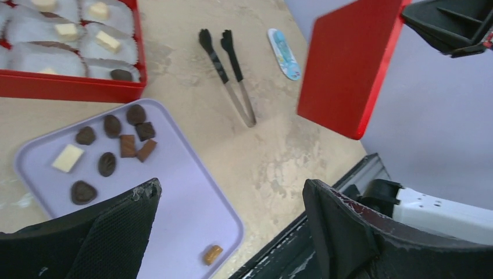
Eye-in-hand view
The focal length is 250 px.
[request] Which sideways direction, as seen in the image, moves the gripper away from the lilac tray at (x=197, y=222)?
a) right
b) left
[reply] a)
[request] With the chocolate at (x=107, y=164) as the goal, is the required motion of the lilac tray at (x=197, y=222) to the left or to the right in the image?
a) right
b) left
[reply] b)
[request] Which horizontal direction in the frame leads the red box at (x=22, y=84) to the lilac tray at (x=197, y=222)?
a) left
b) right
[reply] b)
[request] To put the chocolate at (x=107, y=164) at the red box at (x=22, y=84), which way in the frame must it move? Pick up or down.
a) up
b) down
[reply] a)
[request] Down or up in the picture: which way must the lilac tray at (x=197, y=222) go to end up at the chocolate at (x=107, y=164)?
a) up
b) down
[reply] a)
